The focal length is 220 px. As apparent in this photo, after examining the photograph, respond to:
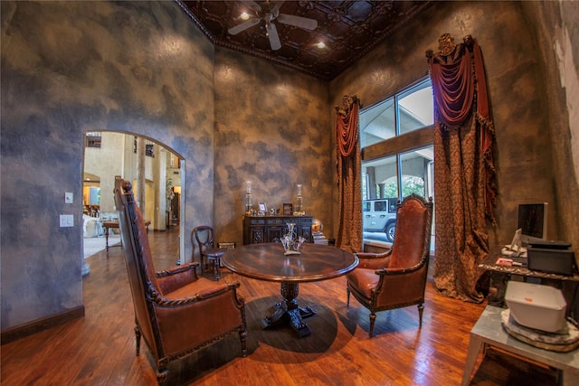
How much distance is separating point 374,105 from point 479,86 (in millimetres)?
2101

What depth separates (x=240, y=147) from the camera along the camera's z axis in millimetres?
4965

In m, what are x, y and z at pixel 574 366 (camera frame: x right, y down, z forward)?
(1.46, 0.89, 1.13)

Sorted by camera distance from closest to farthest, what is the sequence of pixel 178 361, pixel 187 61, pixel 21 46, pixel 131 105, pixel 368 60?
1. pixel 178 361
2. pixel 21 46
3. pixel 131 105
4. pixel 187 61
5. pixel 368 60

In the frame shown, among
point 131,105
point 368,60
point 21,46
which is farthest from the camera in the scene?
point 368,60

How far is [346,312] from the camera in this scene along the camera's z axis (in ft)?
8.64

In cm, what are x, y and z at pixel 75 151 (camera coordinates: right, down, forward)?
(-252, -49, 260)

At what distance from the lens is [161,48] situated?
3672mm

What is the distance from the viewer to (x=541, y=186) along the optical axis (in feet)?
8.62

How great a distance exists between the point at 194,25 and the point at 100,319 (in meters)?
5.02

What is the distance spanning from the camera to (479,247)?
300 cm

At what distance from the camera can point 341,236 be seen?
5.49 m

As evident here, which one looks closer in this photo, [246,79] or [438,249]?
[438,249]

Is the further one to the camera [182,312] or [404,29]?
[404,29]

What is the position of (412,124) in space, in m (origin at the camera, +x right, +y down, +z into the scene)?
(2.39, -1.33, 4.28)

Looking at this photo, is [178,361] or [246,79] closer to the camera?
[178,361]

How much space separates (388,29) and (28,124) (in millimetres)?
5730

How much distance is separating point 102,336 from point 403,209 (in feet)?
11.7

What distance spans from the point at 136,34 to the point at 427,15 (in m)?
4.78

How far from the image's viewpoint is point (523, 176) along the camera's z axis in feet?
9.04

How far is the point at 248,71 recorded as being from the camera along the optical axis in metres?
5.12

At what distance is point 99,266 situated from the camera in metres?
4.65

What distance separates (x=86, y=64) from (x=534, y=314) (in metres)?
4.83
